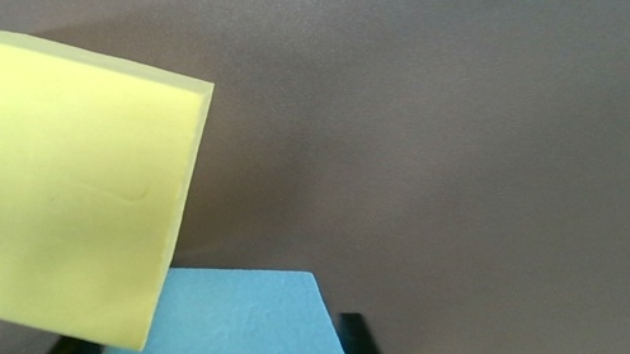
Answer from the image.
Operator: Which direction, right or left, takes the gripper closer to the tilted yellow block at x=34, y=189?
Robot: left
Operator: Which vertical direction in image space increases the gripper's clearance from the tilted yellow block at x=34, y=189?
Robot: down
